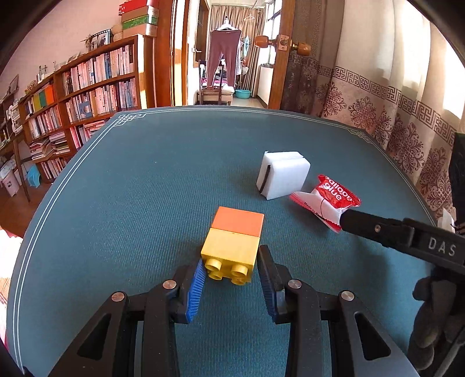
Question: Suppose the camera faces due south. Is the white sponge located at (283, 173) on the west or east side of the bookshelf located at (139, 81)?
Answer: West.

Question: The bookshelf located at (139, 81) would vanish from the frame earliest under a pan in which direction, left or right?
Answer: Right.

